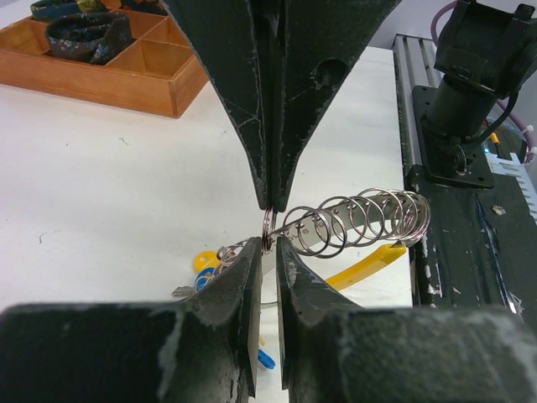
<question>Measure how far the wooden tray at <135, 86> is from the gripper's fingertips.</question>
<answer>approximately 12.3 in</answer>
